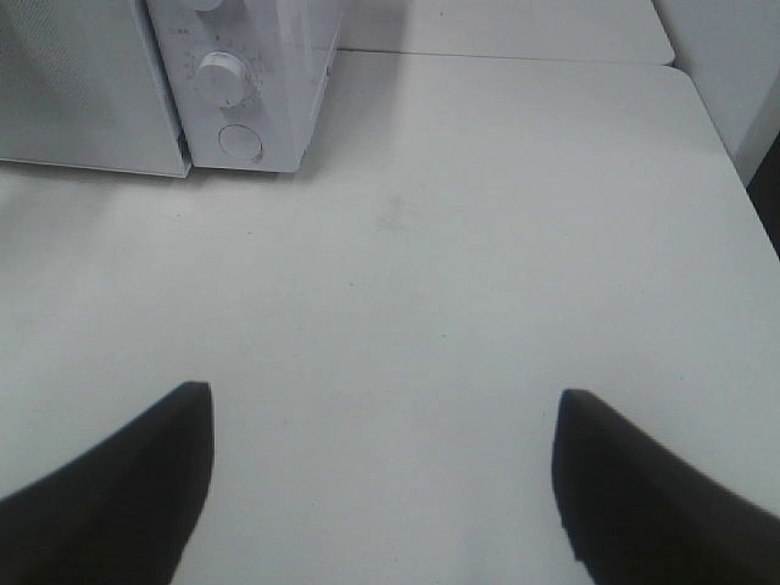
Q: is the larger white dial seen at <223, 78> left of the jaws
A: Yes
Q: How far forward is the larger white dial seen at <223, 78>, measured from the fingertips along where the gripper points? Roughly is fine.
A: Still 14 in.
